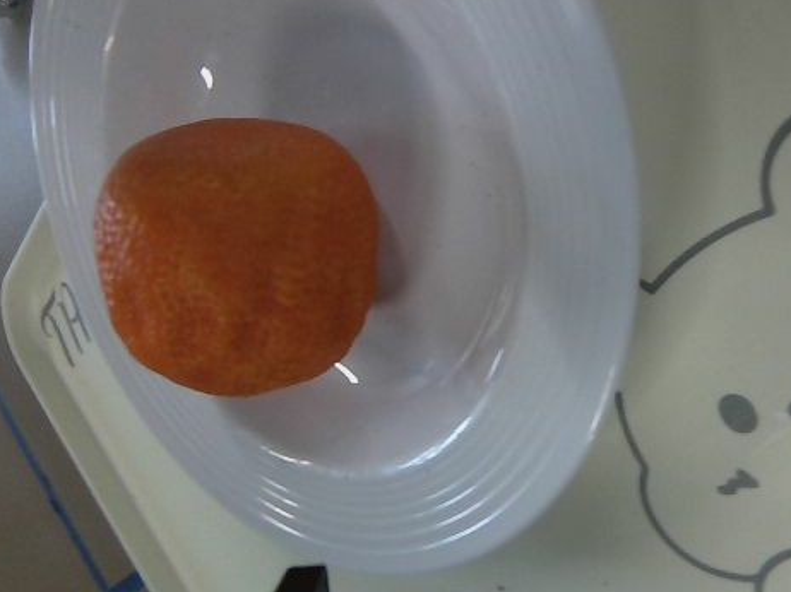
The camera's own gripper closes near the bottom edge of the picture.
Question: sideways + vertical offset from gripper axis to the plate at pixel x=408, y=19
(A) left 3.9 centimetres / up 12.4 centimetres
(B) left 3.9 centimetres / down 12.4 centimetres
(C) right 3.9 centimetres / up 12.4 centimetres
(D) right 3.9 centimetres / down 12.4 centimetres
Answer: (A) left 3.9 centimetres / up 12.4 centimetres

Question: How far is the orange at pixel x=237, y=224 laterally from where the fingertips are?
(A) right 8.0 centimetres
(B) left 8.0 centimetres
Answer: (B) left 8.0 centimetres

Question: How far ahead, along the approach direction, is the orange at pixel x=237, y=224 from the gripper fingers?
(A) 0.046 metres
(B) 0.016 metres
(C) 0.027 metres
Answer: (A) 0.046 metres

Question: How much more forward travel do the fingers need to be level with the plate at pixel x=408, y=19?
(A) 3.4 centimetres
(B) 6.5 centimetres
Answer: (B) 6.5 centimetres

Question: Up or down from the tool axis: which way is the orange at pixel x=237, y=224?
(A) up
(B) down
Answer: (A) up

